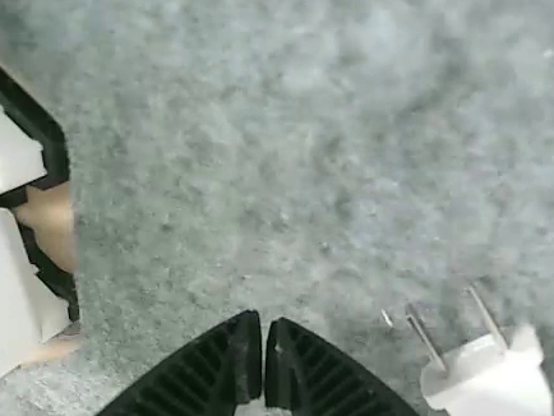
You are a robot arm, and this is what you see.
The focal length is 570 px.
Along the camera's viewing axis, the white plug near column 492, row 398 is 4.8in out.
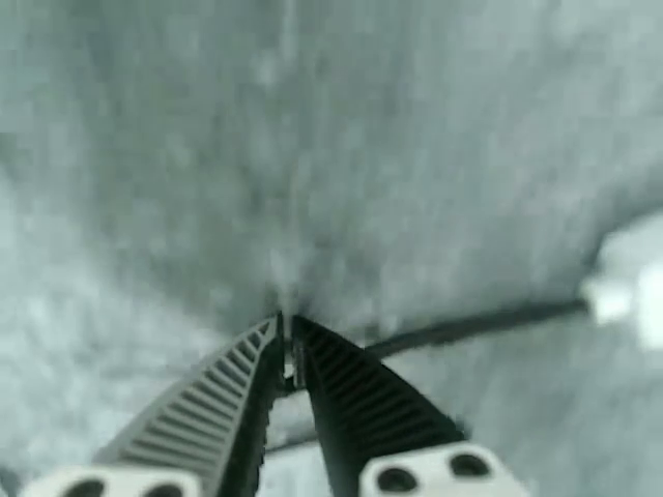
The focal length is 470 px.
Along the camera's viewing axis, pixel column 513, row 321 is 5.8in out.
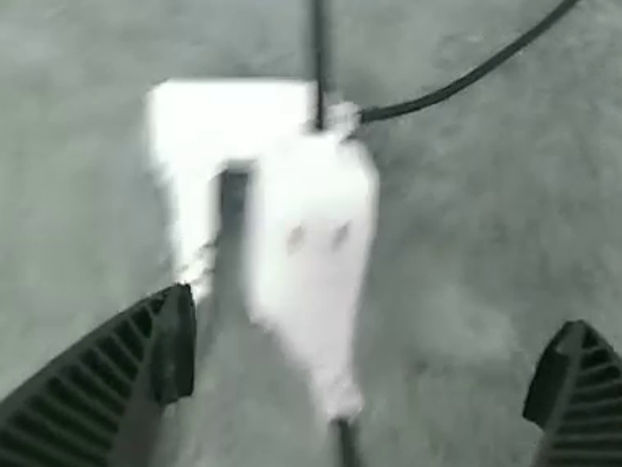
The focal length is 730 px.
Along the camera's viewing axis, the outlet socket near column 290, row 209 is 7.3in out.
